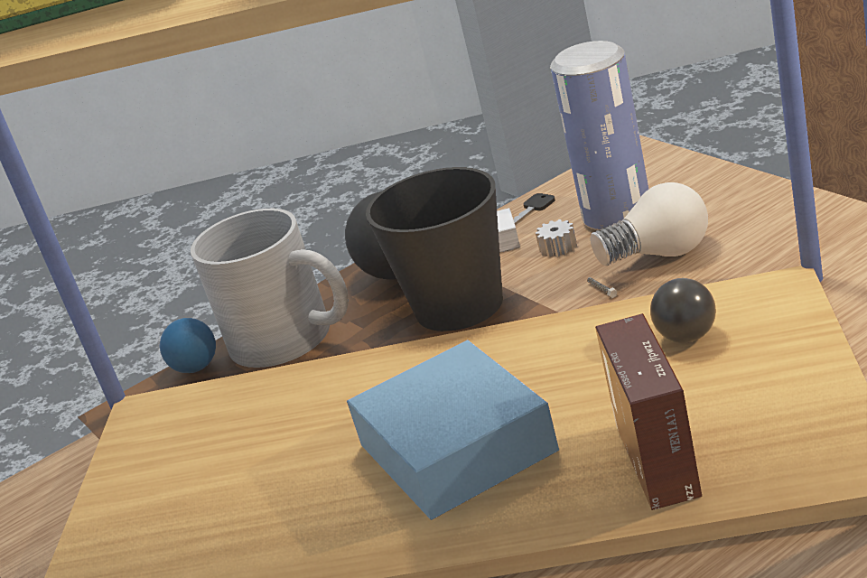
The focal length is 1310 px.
Check whether the mug at column 265, row 287 lies at a greater depth than the box at column 649, row 411. Return a boolean.
=> True
Compared with the point at column 437, row 503, is the can at column 600, row 130 closer to the camera? Return a boolean.
=> False
closer to camera: the point at column 701, row 219 or the point at column 538, row 463?
=> The point at column 538, row 463.
Tell me the distance between the camera and the bulb at column 655, row 226. No need to be exact.
=> 35 inches.
Quick check: how far is the can at column 600, row 130 from the box at column 649, row 411? No need to be exact.
=> 13 inches.
What is the depth value of the point at column 601, row 220? No need to be exact.
=> 38 inches.
